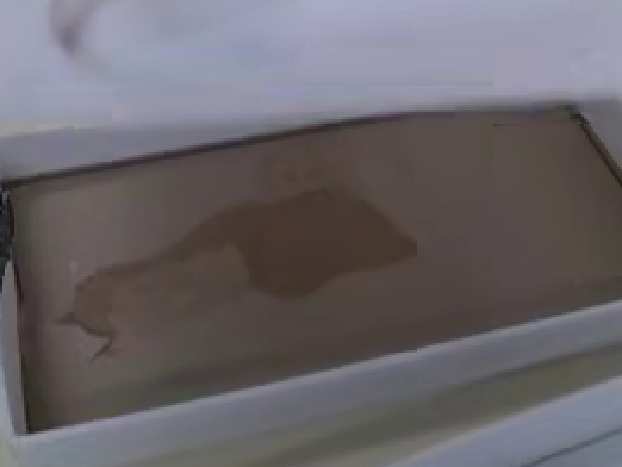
<question>camera to the surface at (165, 239) distance pls
Options: 5.0 inches | 9.9 inches | 7.0 inches | 3.6 inches</question>
<answer>9.9 inches</answer>
<question>camera to the surface at (594, 127) distance pls
Options: 5.7 inches | 41.9 inches | 21.6 inches | 11.1 inches</question>
<answer>11.1 inches</answer>
<question>camera to the surface at (473, 170) distance pls
Options: 60.2 inches | 19.0 inches | 10.7 inches | 33.8 inches</question>
<answer>10.7 inches</answer>
